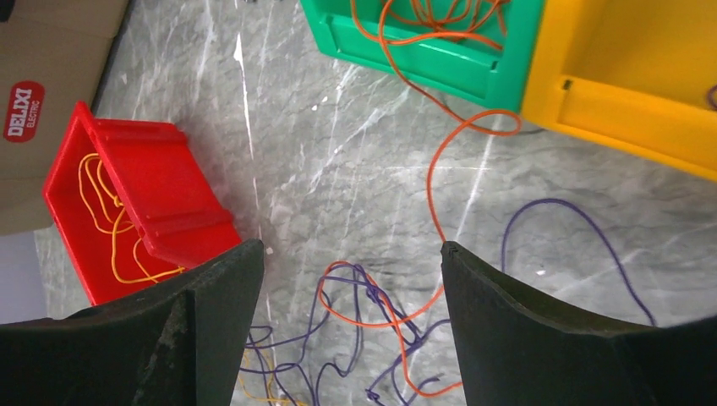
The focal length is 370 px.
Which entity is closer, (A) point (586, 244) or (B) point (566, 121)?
(B) point (566, 121)

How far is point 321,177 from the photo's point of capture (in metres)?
0.265

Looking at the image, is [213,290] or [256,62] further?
[256,62]

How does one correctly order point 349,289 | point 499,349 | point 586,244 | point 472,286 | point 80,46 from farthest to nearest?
1. point 80,46
2. point 349,289
3. point 586,244
4. point 472,286
5. point 499,349

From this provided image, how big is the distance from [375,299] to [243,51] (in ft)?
0.716

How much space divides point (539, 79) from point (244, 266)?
13.1cm

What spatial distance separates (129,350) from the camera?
6.5 cm

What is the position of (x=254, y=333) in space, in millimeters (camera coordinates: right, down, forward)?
(-98, 117, 324)

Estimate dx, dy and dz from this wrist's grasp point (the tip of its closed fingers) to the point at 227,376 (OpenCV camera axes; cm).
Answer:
(-3.6, 3.4, -3.9)

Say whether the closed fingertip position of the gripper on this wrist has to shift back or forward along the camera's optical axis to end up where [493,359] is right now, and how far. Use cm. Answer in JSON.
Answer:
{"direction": "back", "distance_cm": 6.1}

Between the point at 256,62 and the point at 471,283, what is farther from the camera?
the point at 256,62

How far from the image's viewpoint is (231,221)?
0.319 m

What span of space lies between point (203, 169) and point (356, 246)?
172mm

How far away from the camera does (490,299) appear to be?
90 mm

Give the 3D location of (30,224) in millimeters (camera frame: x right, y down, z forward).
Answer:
(-432, 30, 468)

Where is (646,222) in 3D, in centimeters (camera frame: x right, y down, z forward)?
(13.2, 1.0, 17.0)

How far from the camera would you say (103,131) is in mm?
277

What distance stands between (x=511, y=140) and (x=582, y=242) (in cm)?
6.3

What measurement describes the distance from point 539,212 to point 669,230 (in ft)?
0.180

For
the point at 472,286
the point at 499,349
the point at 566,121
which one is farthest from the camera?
the point at 566,121

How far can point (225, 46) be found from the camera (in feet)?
0.988

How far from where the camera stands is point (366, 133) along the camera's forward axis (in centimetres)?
24.2

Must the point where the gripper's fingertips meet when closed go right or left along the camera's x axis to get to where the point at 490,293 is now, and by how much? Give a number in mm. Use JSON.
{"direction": "right", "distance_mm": 37}

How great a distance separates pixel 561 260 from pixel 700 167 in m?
0.075

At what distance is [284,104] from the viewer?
0.276m

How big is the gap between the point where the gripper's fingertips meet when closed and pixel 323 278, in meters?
0.134

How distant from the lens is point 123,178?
10.41 inches
